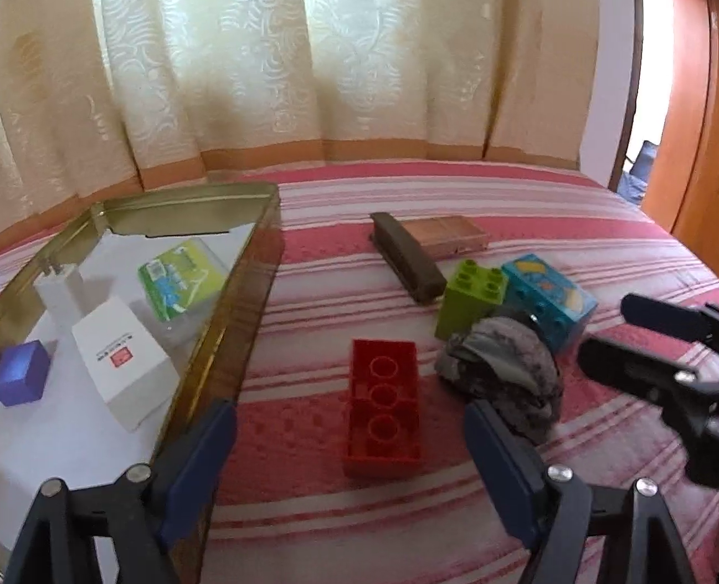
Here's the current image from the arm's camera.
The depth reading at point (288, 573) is 94 millimetres.
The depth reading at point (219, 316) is 134 millimetres.
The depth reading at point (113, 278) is 223 millimetres.
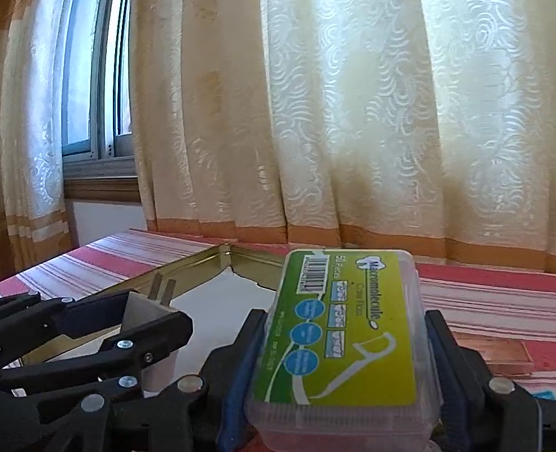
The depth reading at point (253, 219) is 570 millimetres.
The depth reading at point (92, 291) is 427 millimetres.
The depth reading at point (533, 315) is 287 millimetres.
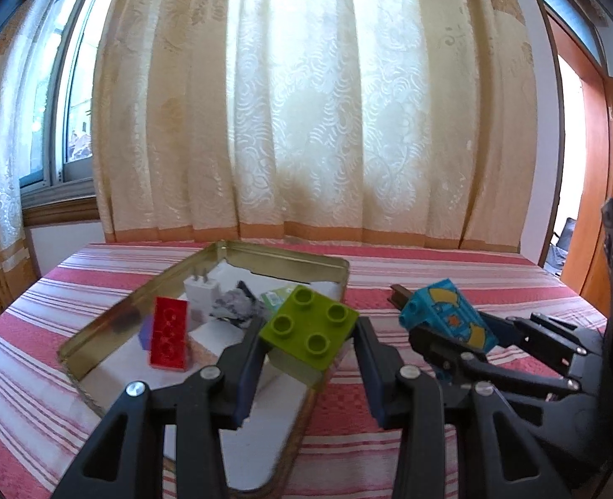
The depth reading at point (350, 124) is 407 millimetres.
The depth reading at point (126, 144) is 380 millimetres.
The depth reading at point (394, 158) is 455 millimetres.
